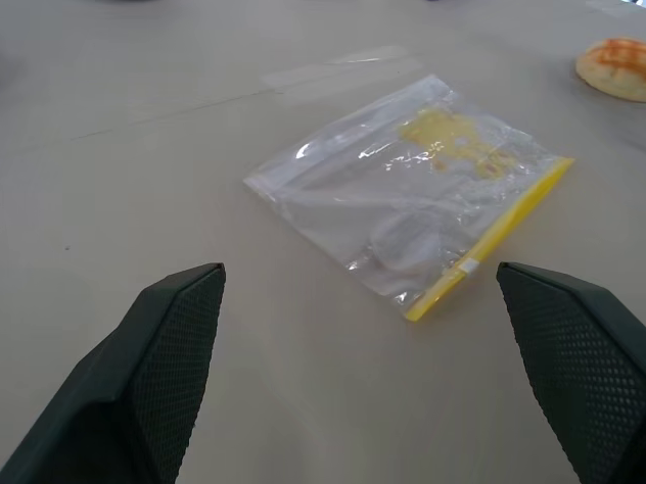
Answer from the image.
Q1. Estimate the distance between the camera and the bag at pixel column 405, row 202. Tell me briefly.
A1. 263 millimetres, roughly.

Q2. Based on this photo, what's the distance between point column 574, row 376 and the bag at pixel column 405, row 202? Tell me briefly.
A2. About 198 millimetres apart.

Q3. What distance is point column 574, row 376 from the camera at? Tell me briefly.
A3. Depth: 71 millimetres.

